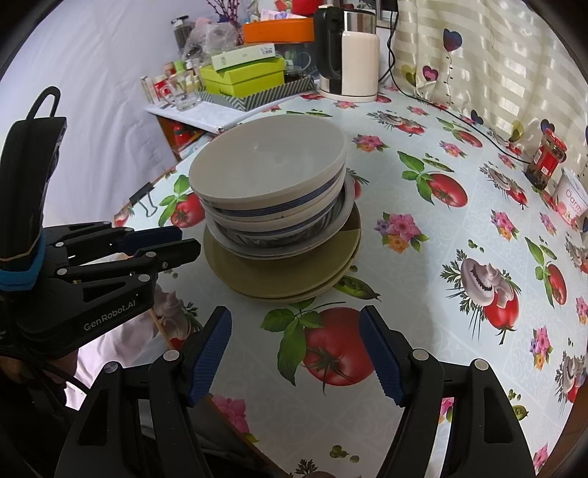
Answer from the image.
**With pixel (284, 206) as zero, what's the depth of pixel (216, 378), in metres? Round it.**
It's 0.04 meters deeper.

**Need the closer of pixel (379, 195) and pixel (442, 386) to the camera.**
It's pixel (442, 386).

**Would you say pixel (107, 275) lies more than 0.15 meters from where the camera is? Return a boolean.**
False

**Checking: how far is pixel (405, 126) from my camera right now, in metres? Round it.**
The depth is 0.35 meters.

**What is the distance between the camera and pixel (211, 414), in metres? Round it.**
Maybe 0.14 meters.

